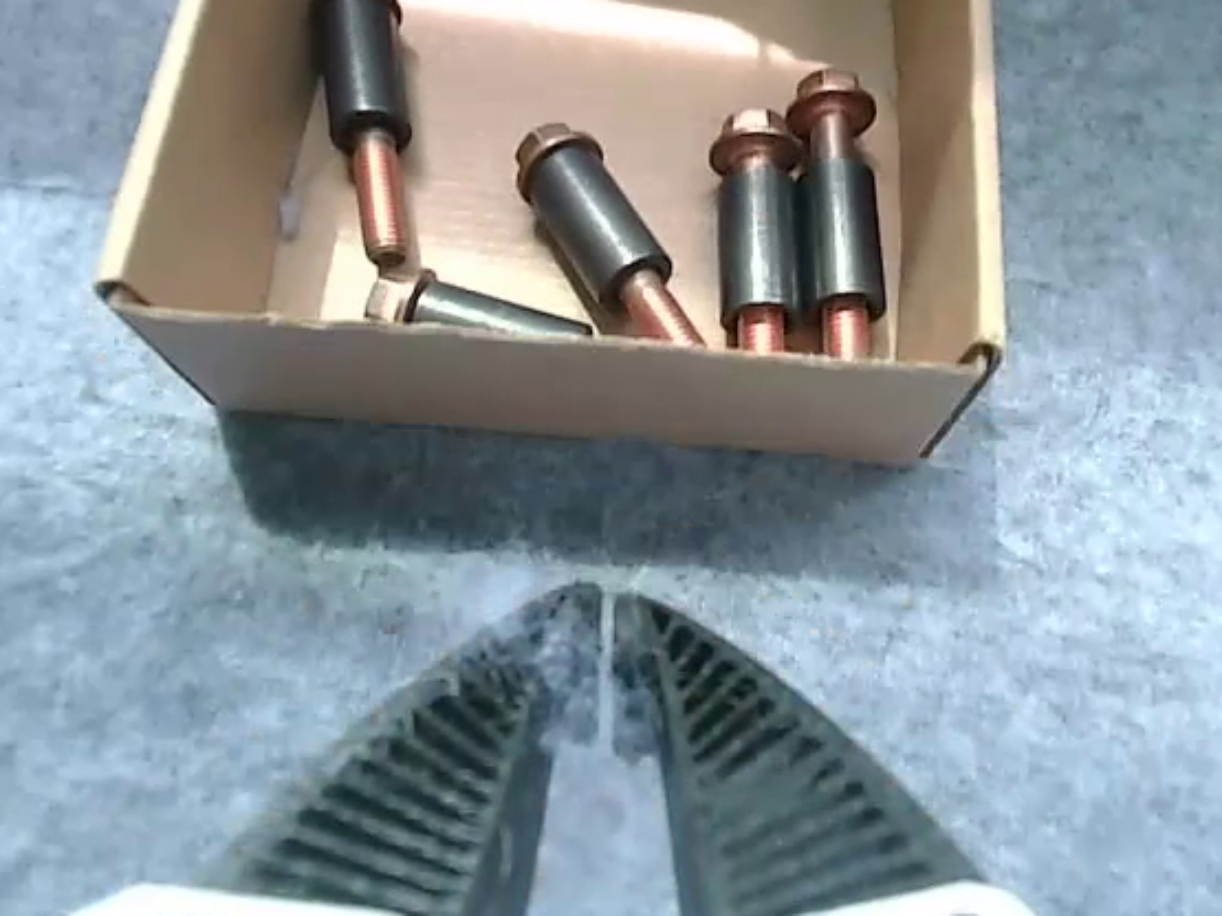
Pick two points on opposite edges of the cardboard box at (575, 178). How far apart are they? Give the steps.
Real size ≈ 15.0 cm
Edges: (124, 178), (996, 178)
Size in the image = 996 − 124 = 872 px
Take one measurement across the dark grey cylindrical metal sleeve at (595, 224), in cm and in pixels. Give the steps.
Real size ≈ 1.7 cm
Edges: (561, 249), (628, 202)
Size in the image = √((628 − 561)² + (249 − 202)²) = 82 px
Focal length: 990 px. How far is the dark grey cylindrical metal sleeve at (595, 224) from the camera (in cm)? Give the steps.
Distance = focal length × real size ÷ size in the image = 990 × 1.7 ÷ 82 = 20.5 cm
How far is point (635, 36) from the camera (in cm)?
24.9
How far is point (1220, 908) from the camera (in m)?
0.180
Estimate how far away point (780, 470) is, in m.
0.209
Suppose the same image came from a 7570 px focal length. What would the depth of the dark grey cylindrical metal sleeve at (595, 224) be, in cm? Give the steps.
Distance = focal length × real size ÷ size in the image = 7570 × 1.7 ÷ 82 = 156.9 cm
